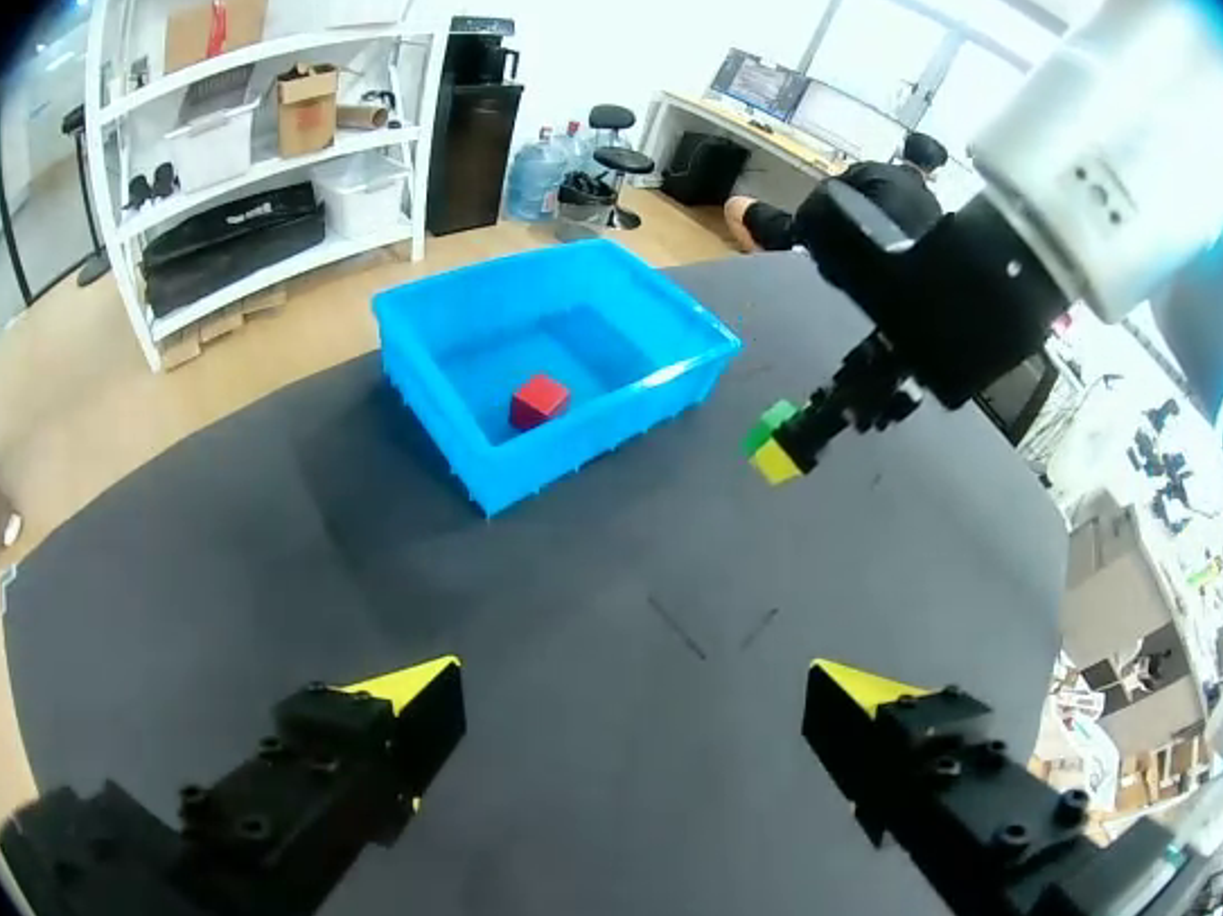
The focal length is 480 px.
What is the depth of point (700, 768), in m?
0.235
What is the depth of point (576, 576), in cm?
28.3
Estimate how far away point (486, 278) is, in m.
0.325
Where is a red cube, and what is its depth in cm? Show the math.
Location: (540, 400)
Endpoints: (512, 424), (558, 384)
Apparent span = √((558 - 512)² + (424 - 384)²) = 61 px
Physical span ≈ 4.2 cm
Depth = focal length × physical span / apparent span = 480 × 4.2 / 61 = 33.0 cm
